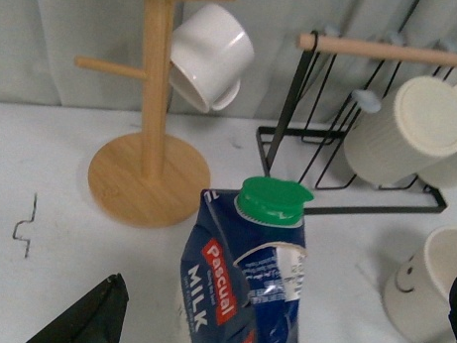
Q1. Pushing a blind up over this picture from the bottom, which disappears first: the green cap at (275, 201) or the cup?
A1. the green cap

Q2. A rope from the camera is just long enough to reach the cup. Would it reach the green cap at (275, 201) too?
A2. yes

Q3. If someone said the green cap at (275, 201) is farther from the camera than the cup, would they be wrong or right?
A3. wrong

